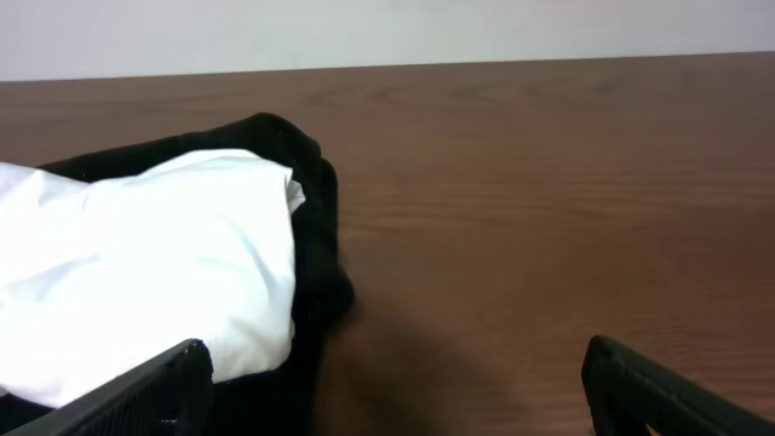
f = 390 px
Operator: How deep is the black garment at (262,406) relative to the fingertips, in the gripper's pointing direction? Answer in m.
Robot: 0.061
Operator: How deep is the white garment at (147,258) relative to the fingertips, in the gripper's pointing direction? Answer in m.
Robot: 0.077
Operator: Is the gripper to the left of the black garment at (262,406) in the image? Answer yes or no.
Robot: No.
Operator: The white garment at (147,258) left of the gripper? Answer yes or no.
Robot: Yes.
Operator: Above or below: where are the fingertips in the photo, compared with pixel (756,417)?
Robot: Above.
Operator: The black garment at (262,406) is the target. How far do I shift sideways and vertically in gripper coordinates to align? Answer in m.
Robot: 0.062 left, 0.095 down
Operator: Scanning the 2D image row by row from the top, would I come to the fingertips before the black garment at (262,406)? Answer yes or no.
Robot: Yes.
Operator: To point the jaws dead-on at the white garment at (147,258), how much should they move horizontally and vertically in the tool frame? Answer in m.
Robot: 0.107 left, 0.020 down
